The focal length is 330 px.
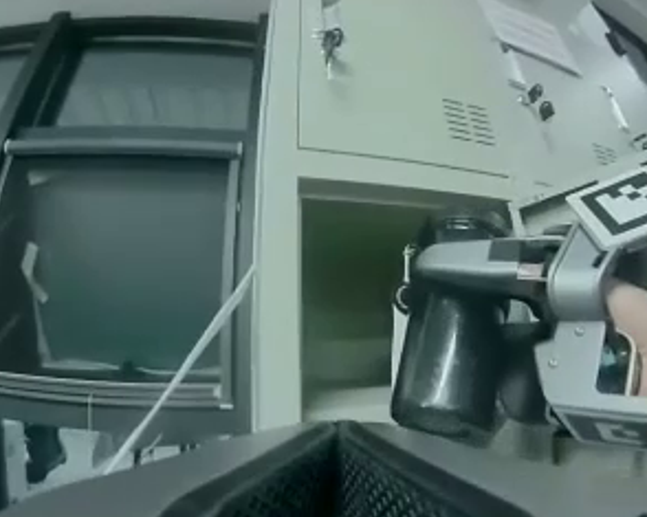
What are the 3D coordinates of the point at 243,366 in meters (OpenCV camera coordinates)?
(-0.264, 0.353, 1.047)

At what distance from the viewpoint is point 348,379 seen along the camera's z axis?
26.31 inches

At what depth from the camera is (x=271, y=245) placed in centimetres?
27.9

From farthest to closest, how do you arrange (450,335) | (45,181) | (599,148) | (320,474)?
(45,181) → (599,148) → (450,335) → (320,474)

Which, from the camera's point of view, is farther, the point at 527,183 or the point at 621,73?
the point at 621,73

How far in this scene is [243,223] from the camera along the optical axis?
46.26 inches

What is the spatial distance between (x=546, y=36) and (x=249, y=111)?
1165mm

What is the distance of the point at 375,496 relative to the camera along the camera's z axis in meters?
0.08

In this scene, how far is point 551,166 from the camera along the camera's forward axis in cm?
39.7

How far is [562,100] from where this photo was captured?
46.1cm

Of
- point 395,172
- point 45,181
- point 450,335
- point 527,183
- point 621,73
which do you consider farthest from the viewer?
point 45,181

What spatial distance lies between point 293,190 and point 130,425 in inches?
38.22

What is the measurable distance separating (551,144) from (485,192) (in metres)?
0.18

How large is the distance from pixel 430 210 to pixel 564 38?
0.62 meters

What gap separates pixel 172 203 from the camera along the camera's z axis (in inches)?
46.87

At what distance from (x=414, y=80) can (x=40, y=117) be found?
1.67 metres

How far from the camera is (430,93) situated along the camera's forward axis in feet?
1.25

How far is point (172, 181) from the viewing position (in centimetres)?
119.4

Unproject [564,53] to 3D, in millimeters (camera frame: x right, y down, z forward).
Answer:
(485, -419, 518)

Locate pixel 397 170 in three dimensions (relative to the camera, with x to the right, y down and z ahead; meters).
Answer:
(0.076, -0.091, 0.331)

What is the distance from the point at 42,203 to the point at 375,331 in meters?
1.34

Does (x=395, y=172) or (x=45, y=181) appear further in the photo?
(x=45, y=181)

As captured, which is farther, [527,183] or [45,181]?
[45,181]
